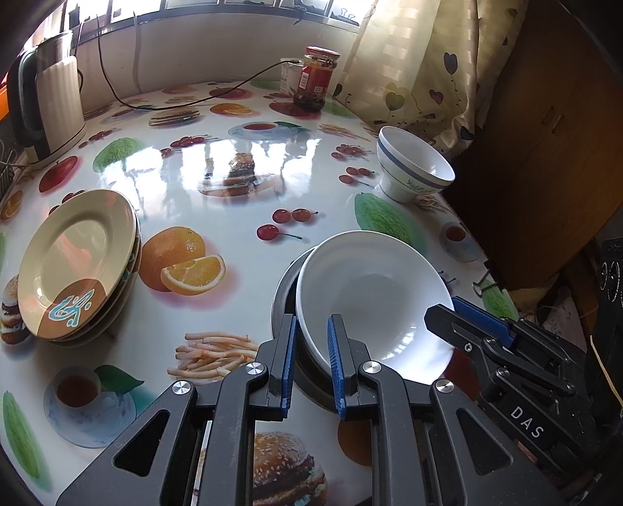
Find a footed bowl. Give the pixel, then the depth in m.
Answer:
(413, 167), 0.227 m

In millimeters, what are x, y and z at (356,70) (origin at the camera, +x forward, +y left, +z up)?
(465, -120, 492)

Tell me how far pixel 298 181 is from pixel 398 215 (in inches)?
5.13

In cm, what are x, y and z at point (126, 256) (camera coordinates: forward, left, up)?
(13.3, 13.0, 0.3)

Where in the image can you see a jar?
(315, 77)

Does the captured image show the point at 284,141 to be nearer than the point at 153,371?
No

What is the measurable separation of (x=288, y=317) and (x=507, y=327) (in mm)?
146

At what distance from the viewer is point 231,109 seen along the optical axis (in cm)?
35.4

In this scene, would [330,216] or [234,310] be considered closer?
[234,310]

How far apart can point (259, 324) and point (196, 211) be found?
128 mm

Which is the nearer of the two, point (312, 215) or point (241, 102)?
point (312, 215)

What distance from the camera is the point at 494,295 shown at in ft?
0.827

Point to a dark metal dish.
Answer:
(281, 292)

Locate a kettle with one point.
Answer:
(50,108)

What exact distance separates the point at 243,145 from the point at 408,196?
9.03 inches

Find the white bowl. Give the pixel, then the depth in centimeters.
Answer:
(369, 296), 16.2 centimeters

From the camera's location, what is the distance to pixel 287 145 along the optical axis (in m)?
0.313

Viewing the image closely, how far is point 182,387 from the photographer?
0.212ft

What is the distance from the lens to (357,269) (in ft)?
0.527

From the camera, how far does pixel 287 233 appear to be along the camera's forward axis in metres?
0.224

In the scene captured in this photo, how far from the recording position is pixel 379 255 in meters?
0.165

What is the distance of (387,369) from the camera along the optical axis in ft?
0.250
